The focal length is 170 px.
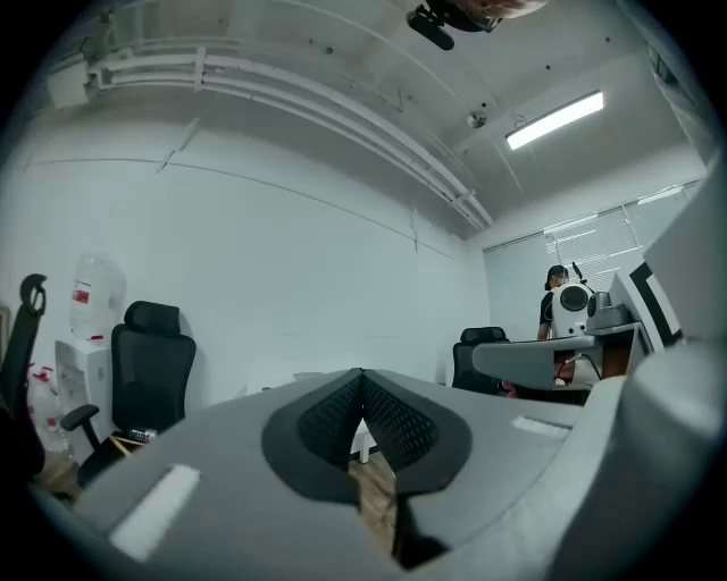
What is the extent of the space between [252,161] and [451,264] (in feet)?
8.580

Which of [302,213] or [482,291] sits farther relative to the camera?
[482,291]

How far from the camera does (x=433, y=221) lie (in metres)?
2.271

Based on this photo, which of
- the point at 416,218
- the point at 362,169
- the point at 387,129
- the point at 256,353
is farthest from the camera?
the point at 416,218

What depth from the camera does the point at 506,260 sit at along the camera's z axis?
212.7 cm

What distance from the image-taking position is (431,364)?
5.704 ft

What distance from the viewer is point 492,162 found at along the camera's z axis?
208.4 cm

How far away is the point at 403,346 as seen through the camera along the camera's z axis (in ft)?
5.118

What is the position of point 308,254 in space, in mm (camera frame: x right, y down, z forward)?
(-406, -246, 1216)

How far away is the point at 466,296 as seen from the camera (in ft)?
7.993

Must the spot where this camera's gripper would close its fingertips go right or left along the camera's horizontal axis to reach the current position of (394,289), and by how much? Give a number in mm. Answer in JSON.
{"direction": "right", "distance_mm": 290}

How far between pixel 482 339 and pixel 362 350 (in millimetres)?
1202

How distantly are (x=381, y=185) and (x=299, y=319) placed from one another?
66.85 inches

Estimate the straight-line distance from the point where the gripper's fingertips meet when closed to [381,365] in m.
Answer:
1.427

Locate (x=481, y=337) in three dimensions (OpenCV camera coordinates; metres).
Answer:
(1.180, 0.500, 1.489)

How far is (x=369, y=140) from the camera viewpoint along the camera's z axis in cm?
128.7

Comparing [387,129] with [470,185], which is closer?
[387,129]

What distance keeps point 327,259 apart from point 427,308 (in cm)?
122.5

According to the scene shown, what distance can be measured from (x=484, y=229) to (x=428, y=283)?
1647mm

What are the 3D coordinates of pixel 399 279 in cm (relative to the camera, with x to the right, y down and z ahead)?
(35.4, -8.3, 167.5)

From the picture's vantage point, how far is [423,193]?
2305mm

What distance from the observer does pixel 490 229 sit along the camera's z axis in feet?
7.753

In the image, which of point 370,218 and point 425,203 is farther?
point 425,203

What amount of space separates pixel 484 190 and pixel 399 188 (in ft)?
5.907

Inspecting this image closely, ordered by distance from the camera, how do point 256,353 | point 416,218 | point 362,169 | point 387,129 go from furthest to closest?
point 416,218 > point 362,169 > point 387,129 > point 256,353

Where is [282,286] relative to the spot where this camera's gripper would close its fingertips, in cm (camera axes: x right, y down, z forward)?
(-55.0, -6.3, 97.0)

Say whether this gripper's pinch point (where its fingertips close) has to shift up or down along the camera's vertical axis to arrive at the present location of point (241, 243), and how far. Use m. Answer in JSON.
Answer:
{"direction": "up", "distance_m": 0.347}
